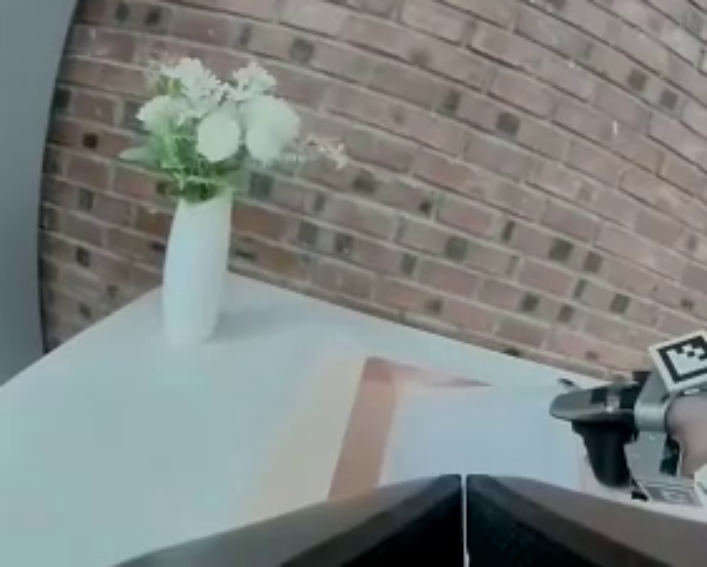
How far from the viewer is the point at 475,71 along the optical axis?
22.44 inches

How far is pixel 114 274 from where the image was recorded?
0.789 metres

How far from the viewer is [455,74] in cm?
57.7

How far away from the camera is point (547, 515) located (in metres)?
0.069

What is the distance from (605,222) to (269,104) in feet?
2.000

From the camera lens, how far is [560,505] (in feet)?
0.240

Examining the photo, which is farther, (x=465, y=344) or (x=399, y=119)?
(x=465, y=344)

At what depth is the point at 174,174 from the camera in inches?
15.32

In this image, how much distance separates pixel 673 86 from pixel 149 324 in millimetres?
965

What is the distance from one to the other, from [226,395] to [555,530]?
1.374 feet

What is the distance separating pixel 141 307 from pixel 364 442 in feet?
1.211

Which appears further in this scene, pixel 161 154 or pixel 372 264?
pixel 372 264

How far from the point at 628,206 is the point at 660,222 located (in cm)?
8.9

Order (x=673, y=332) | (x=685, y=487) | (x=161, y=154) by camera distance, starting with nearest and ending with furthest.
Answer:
(x=685, y=487), (x=161, y=154), (x=673, y=332)

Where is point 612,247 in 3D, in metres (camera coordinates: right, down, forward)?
(0.500, -0.076, 0.621)

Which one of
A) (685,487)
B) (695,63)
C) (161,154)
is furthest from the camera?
(695,63)

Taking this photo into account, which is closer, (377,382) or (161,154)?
(161,154)

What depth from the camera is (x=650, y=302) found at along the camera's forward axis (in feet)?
2.106

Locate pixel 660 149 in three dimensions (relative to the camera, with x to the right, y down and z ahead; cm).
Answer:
(57.0, -27.1, 54.5)

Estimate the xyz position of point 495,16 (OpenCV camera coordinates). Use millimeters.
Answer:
(213, -459, 534)

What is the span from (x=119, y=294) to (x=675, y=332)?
1.240m

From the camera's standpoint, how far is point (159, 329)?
0.507 m

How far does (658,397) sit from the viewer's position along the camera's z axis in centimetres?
26.2
